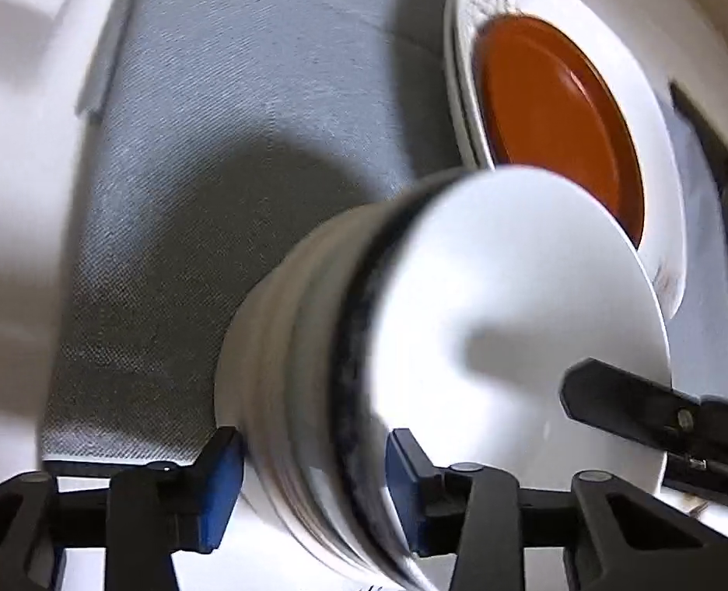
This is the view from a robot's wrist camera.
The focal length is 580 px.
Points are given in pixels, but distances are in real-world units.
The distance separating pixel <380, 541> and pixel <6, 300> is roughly 12.6 centimetres.
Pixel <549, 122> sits 30.8 centimetres from the camera.
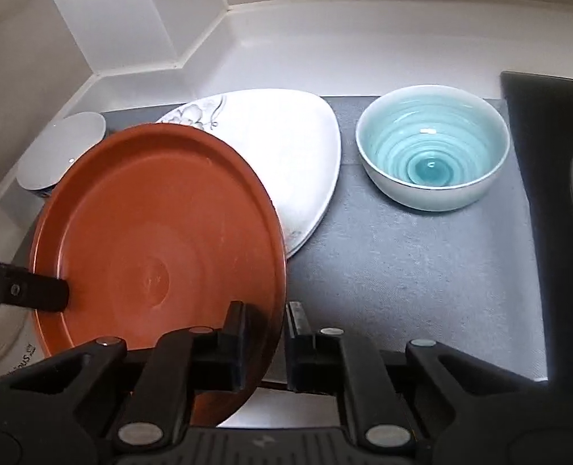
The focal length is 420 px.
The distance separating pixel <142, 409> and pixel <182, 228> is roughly 11.4 centimetres.
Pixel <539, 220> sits 28.7 centimetres from the camera.
